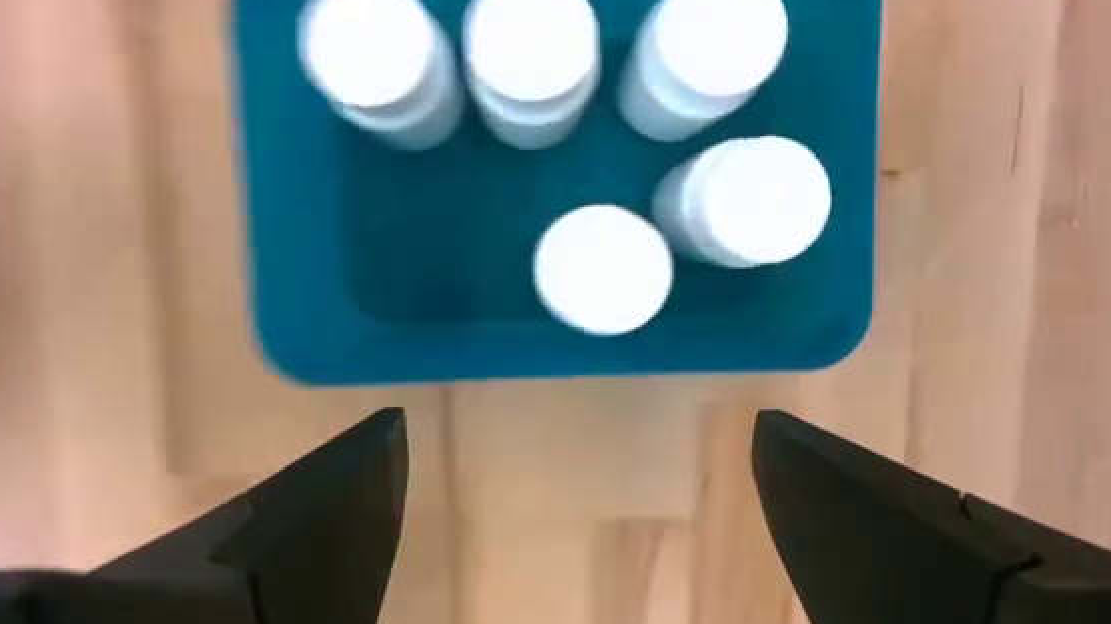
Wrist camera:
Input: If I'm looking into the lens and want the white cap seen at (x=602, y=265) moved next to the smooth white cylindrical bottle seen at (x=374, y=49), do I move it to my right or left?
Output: right
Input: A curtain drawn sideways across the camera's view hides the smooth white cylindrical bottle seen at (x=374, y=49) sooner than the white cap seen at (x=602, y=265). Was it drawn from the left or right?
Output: left
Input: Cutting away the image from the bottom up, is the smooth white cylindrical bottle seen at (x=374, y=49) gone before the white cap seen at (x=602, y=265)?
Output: no
